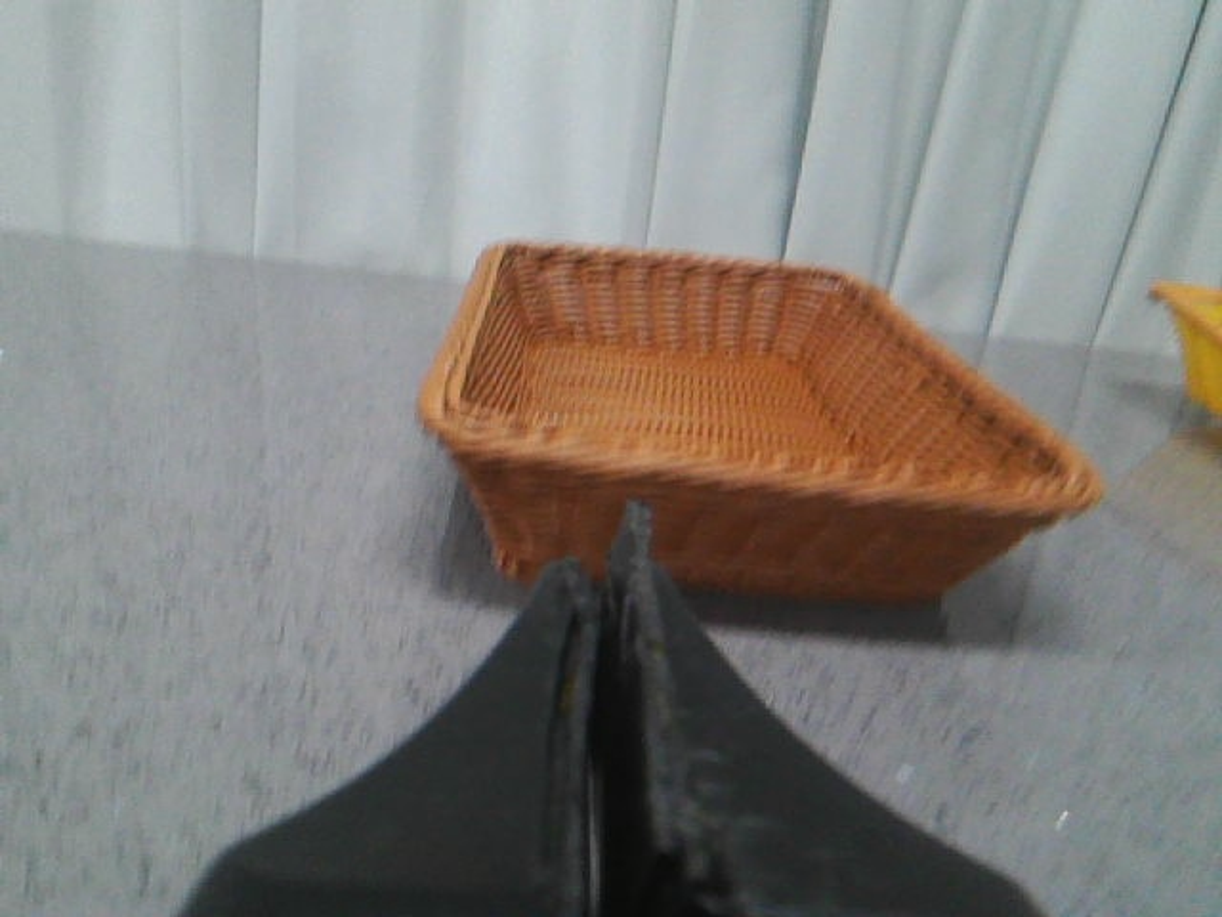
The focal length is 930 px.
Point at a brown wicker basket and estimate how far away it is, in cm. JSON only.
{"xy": [573, 480], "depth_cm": 29.9}
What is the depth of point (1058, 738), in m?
0.294
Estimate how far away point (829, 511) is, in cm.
30.7
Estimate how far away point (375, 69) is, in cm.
71.1
